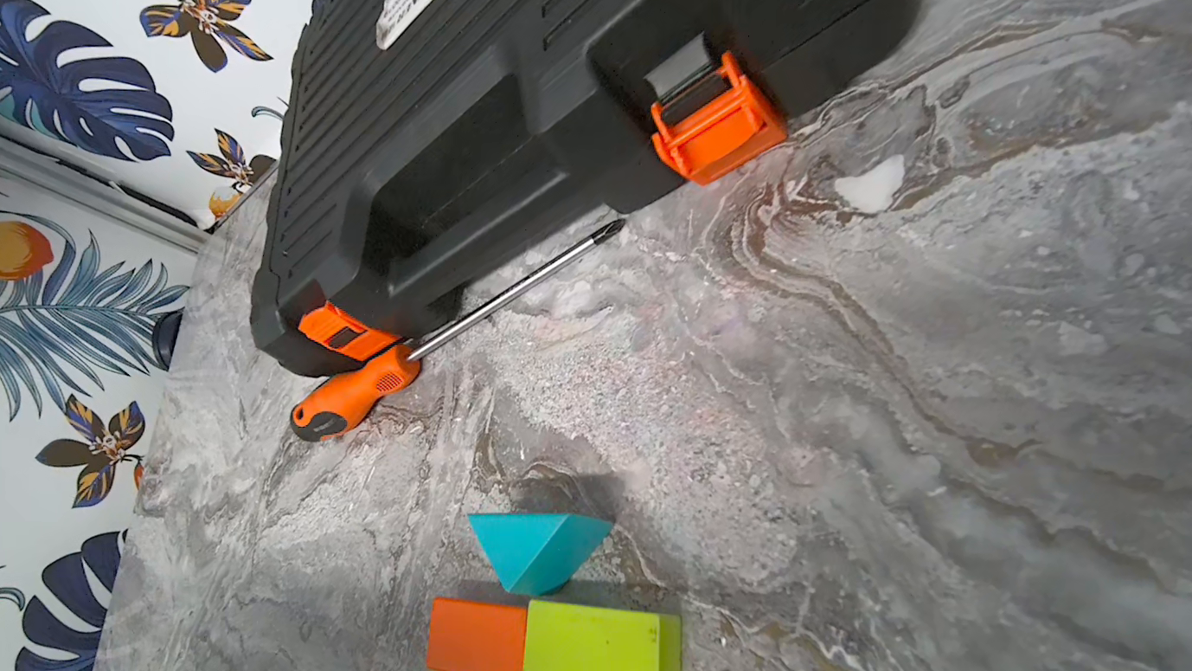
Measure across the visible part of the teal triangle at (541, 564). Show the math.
True size ≈ 3.4 cm
Edges: (541, 513), (541, 596)
Size in pixels = 596 - 513 = 83 px
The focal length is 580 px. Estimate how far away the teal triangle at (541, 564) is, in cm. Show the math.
Distance from the camera = focal length * true size / size in pixels = 580 * 3.4 / 83 = 23.8 cm
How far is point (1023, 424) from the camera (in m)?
0.15
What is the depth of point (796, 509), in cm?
18.9
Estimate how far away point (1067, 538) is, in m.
0.14
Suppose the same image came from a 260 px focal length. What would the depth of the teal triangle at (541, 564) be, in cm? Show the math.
Distance from the camera = focal length * true size / size in pixels = 260 * 3.4 / 83 = 10.7 cm
